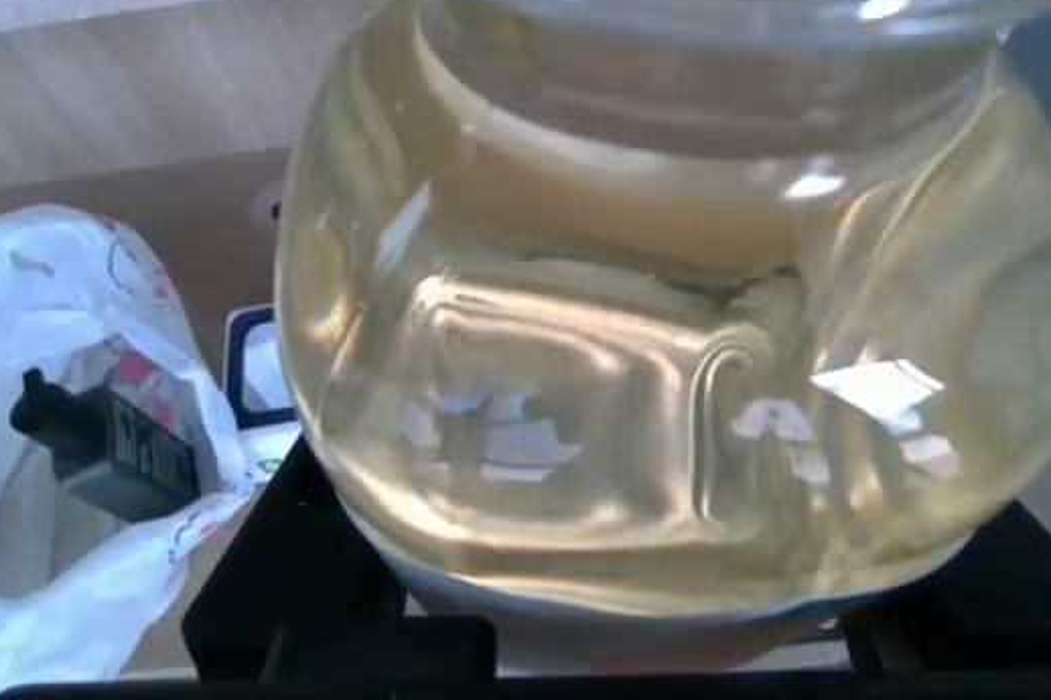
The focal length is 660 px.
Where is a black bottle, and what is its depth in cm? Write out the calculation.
Pixel: (124, 463)
Edges: (70, 492), (131, 406)
Apparent span = sqrt((131 - 70)^2 + (492 - 406)^2) = 105 px
Real span ≈ 6.2 cm
Depth = focal length * real span / apparent span = 660 * 6.2 / 105 = 39.0 cm
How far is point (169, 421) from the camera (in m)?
0.504
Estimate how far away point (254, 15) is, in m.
0.556
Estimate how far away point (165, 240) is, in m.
0.628
